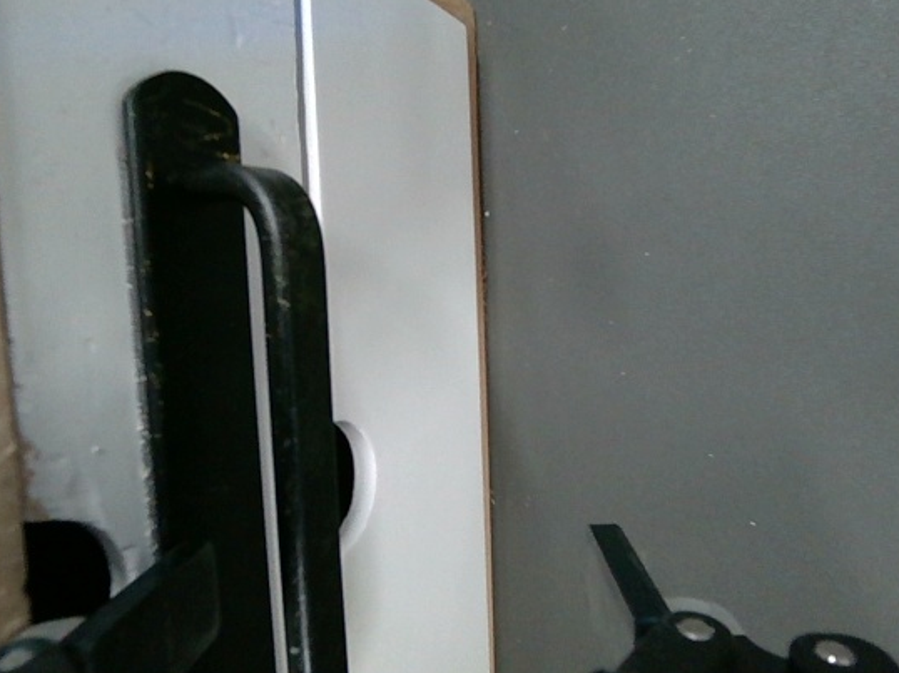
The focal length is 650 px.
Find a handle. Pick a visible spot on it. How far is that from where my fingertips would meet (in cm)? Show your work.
Where the fingertips would meet: pixel (400, 569), depth: about 16.4 cm
Handle: pixel (193, 184), depth: about 13.7 cm
Ahead = object depth - fingertip depth = 13.7 - 16.4 = -2.7 cm
Right of the fingertips: about -4.2 cm
Down from the fingertips: about -9.2 cm
Distance = sqrt(ahead^2 + right^2 + down^2) = sqrt((-2.7)^2 + (-4.2)^2 + (-9.2)^2) = 10.5 cm
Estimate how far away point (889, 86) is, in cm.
21.1
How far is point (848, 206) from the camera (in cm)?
21.9
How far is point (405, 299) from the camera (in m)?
0.23
